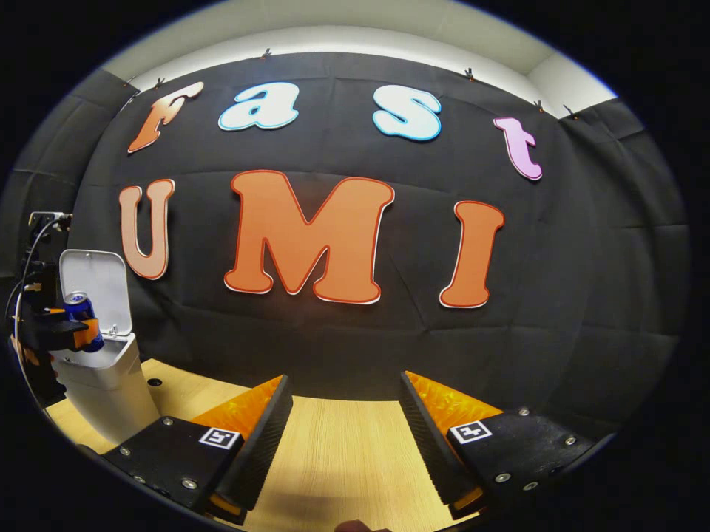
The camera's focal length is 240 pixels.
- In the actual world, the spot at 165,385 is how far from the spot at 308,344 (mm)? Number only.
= 516
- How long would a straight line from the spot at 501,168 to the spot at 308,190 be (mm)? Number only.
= 510
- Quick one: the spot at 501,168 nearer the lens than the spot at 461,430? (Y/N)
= N.
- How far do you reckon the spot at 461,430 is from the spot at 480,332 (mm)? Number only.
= 590
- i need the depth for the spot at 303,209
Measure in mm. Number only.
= 476
